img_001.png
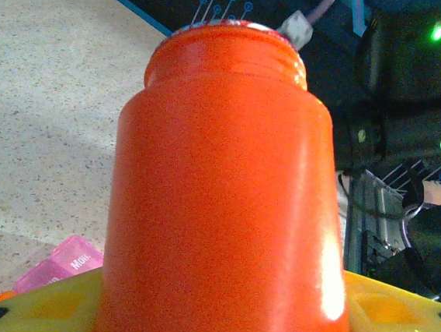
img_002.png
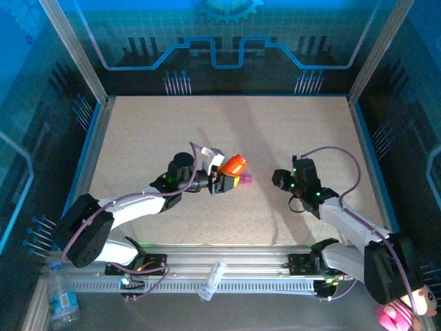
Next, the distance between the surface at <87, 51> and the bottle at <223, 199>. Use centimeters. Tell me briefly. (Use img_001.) Straight line: 49.0cm.
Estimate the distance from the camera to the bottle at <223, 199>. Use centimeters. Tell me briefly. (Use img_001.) It's roughly 5.2cm from the lens.
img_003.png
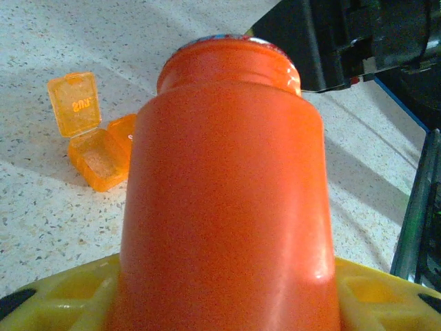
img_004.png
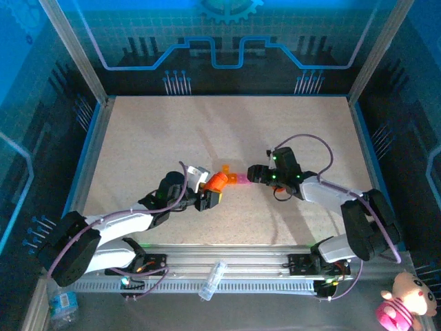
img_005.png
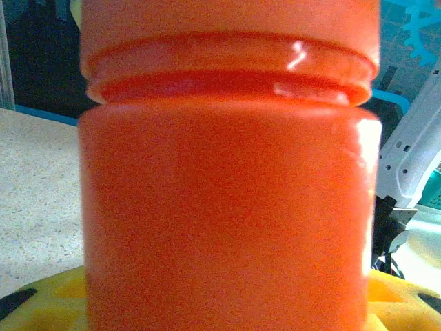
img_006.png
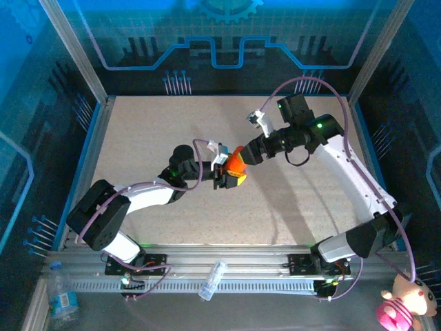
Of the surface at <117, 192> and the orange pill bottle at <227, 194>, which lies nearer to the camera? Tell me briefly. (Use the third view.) The nearer one is the orange pill bottle at <227, 194>.
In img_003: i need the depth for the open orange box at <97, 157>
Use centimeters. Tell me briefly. Around 17.8cm.
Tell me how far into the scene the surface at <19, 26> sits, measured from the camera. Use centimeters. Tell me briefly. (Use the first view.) Roughly 41.9cm.
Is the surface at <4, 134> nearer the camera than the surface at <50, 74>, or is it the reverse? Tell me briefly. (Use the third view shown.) Looks like the surface at <4, 134>.
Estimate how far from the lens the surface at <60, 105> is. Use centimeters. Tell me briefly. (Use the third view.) Maybe 15.8cm.
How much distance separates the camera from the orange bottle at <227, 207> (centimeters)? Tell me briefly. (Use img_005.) Around 4.4cm.
